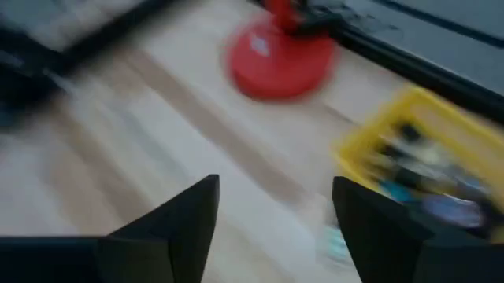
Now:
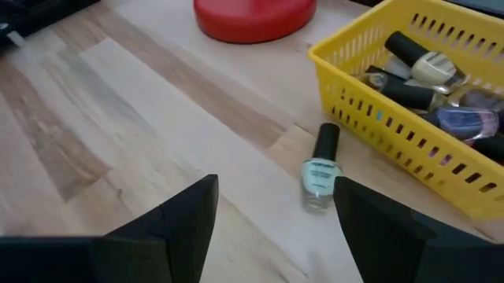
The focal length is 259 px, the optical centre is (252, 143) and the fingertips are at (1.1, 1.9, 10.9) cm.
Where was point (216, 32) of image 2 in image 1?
[248, 91]
